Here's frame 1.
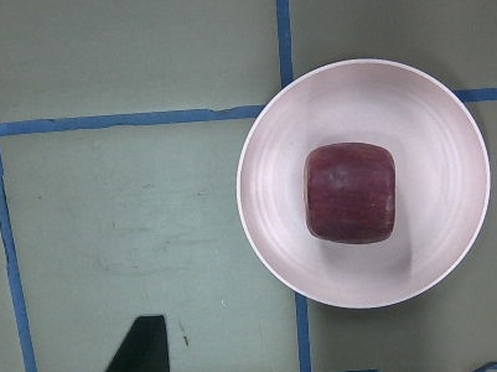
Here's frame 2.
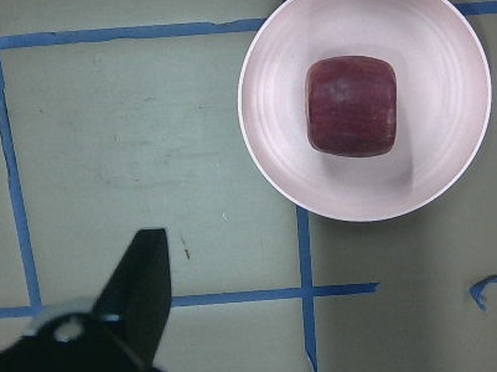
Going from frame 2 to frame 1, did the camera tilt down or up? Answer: up
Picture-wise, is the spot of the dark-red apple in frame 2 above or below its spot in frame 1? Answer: above
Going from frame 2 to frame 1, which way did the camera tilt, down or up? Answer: up
